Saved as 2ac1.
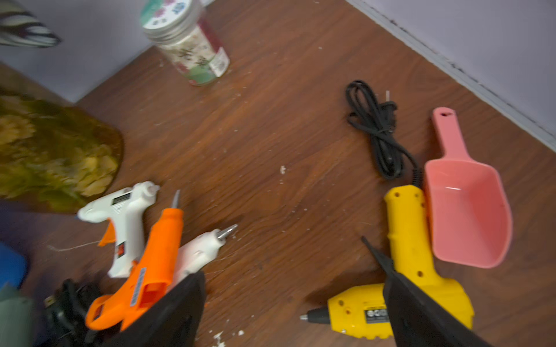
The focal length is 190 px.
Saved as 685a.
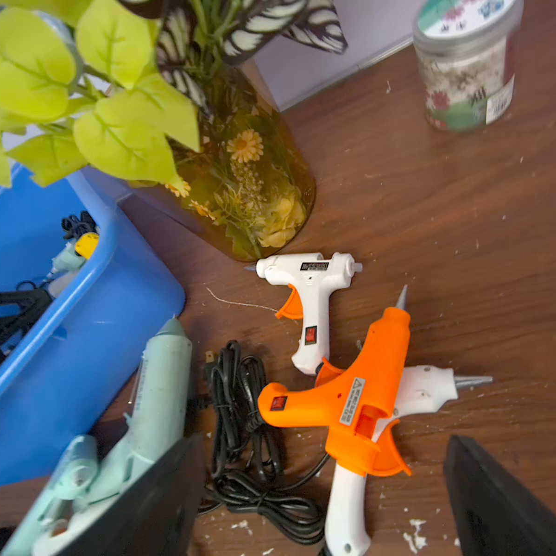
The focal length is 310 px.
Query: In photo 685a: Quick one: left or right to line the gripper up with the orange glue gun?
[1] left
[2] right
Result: 2
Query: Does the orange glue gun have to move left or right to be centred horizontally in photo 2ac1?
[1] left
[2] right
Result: 2
